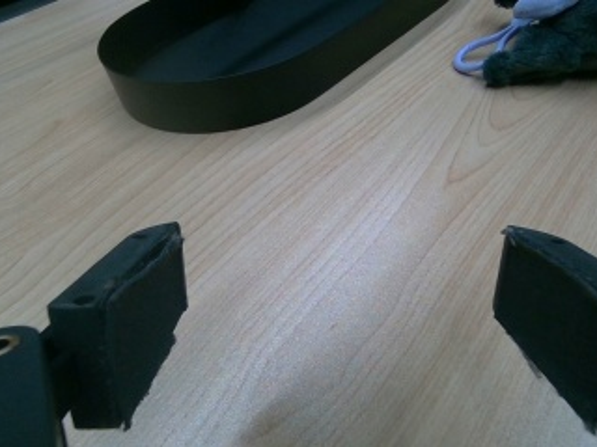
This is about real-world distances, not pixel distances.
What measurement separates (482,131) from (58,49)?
34.1 cm

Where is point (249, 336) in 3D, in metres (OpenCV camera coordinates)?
(-0.017, 0.038, 0.137)

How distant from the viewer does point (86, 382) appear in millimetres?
65

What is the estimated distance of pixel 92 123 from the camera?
24.5 centimetres

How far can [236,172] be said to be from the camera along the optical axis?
197mm

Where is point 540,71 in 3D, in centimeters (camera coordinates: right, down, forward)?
(13.0, -8.2, 21.5)

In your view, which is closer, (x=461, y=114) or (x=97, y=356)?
(x=97, y=356)

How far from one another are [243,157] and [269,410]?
124 millimetres

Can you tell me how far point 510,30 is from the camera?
246 mm

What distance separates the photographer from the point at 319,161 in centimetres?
19.5

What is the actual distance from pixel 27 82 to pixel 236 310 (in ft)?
0.900

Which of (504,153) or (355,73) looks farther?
(355,73)

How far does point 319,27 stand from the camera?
0.299 meters

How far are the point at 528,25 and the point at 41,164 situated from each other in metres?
0.288

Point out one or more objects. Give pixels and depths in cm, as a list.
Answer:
- doll (577, 36): 21.0 cm

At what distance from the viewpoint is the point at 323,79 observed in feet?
0.752

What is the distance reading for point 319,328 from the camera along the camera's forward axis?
13.6cm

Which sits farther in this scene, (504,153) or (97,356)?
(504,153)
